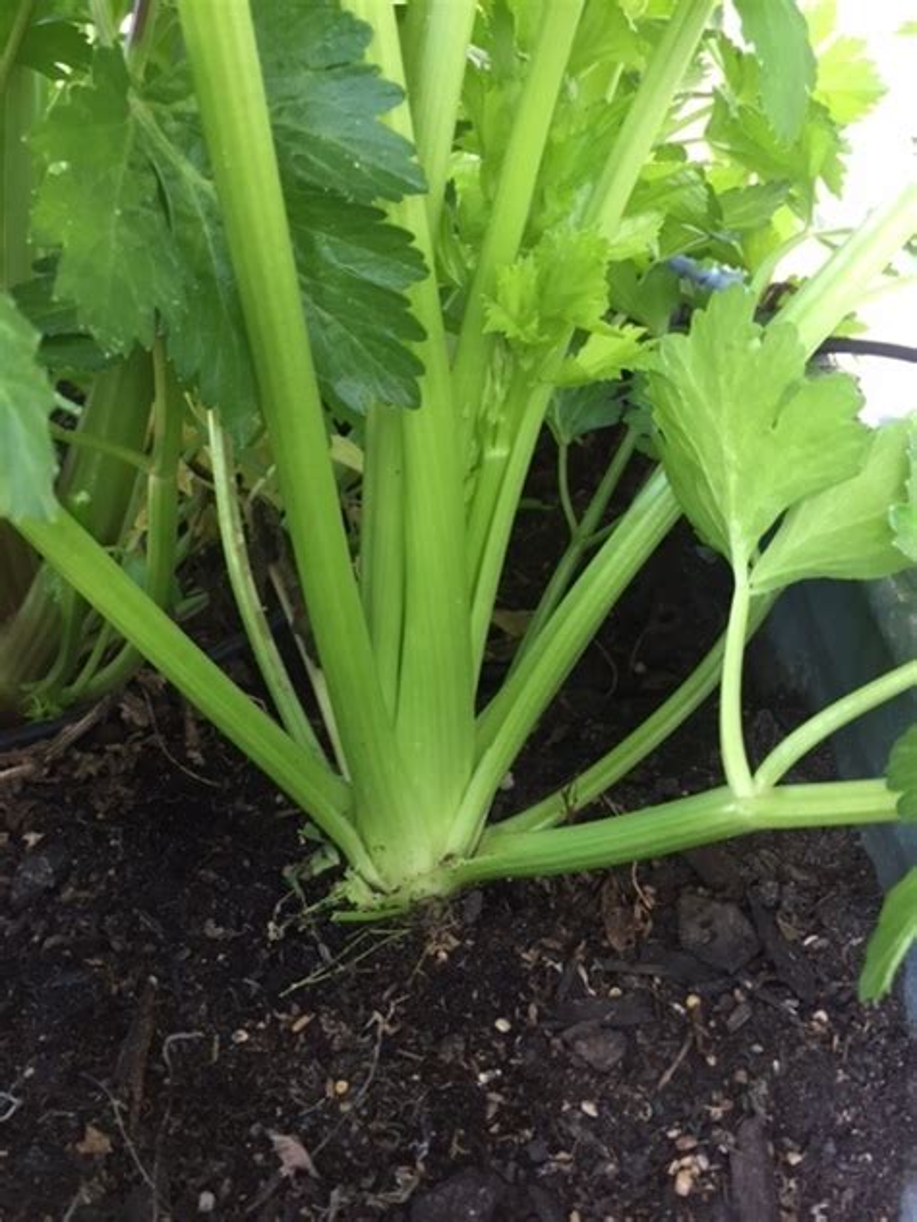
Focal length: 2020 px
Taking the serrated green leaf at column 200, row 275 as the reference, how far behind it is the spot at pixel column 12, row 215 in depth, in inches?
About 3.2 inches
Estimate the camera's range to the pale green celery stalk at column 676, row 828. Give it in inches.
About 21.3 inches
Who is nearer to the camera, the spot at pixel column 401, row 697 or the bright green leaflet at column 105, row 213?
The bright green leaflet at column 105, row 213
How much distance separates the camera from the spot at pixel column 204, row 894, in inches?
About 23.9 inches
